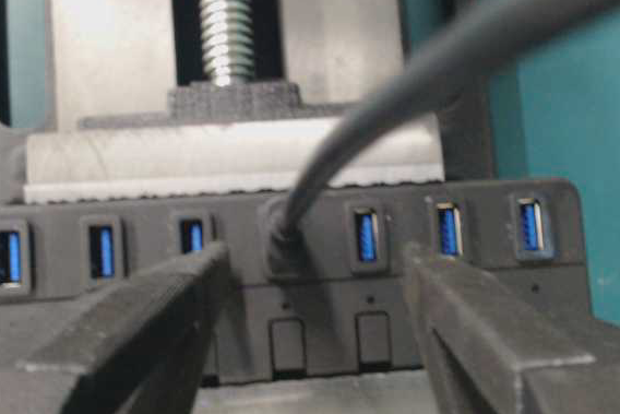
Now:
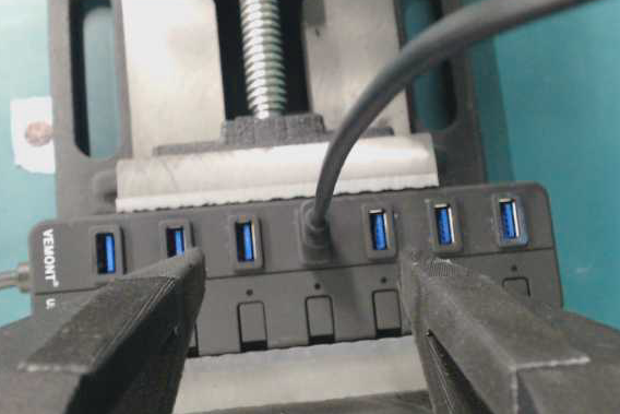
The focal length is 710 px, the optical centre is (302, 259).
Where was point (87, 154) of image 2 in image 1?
[7, 123]
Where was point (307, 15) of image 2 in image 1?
out of view
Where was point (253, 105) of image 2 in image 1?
[211, 68]
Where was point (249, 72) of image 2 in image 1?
[206, 25]
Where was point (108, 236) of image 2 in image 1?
[12, 235]
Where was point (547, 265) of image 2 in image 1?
[576, 286]
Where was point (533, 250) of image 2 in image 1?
[559, 266]
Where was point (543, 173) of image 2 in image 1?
[561, 163]
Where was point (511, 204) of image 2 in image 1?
[534, 207]
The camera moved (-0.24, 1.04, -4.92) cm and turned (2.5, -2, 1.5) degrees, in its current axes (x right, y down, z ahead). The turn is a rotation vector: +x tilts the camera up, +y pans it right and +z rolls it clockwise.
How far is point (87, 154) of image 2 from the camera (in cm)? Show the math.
Match in image 1: (7, 123)
Lens distortion: small
Corrected for the turn = (7, 123) rotated by (-2.5, 2, -1.5) degrees = (35, 164)
Disparity in x = 35 - 87 = -52 px
Pixels from centre = 35 - 302 = -267 px
Depth = (focal length * move right - pixels from centre * move ahead) / disparity = (710 * (-0.24) - (-267) * (-4.92)) / (-52) = (-170.4 - 1313.64) / (-52) = -1484.04 / (-52) = 28.5 cm
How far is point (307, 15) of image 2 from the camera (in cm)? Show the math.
Match in image 1: out of view, so can't triangulate
Estimated depth ≈ 25.9 cm
